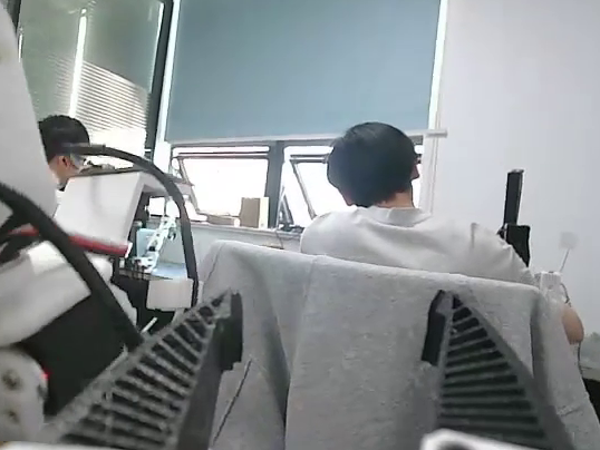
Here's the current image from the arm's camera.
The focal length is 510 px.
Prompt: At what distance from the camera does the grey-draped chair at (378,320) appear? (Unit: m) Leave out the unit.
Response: 0.528

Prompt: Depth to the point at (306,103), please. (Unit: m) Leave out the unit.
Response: 2.448

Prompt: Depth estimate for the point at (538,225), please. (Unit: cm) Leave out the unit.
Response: 183.3

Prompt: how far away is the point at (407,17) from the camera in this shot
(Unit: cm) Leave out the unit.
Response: 219.1

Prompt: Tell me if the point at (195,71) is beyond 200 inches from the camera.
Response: Nope.

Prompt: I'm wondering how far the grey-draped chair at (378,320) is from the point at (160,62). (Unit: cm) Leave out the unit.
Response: 288.6

